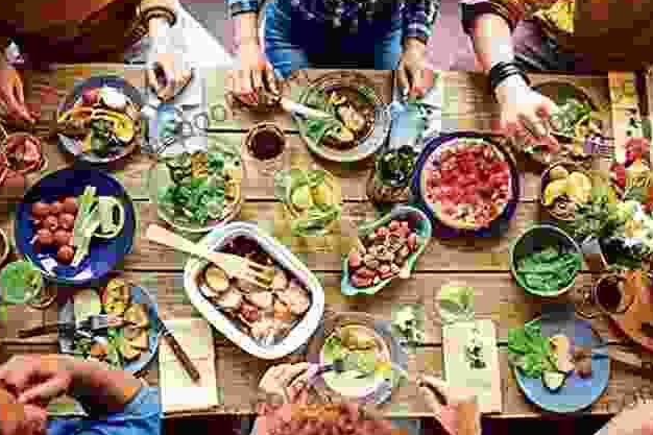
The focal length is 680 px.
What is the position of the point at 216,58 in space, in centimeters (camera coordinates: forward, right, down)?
(212, -34, -49)

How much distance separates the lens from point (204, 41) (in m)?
2.11

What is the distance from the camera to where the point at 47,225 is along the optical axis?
1.58 meters

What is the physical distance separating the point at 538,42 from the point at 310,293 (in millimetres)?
1037

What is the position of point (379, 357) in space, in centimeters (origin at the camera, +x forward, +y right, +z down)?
(160, 12, 33)

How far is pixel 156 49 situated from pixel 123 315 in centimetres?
66

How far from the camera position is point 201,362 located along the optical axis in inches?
61.4

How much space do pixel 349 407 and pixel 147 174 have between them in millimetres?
766

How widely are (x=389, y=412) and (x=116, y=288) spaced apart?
2.28 feet

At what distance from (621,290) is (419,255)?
49 centimetres

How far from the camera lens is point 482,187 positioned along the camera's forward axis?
168cm

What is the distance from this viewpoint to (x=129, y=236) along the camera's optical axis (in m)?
1.60

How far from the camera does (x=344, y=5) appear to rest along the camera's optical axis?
72.8 inches

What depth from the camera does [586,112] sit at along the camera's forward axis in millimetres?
1754

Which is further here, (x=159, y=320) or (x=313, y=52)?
(x=313, y=52)

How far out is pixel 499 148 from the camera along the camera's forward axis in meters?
1.71

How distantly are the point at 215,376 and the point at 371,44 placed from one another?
1.07 meters

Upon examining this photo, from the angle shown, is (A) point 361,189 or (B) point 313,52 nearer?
(A) point 361,189

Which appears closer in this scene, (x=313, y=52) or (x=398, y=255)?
(x=398, y=255)

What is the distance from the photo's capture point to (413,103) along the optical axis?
1.73 meters

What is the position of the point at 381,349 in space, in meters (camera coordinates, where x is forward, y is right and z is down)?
(1.60, 0.13, 0.31)
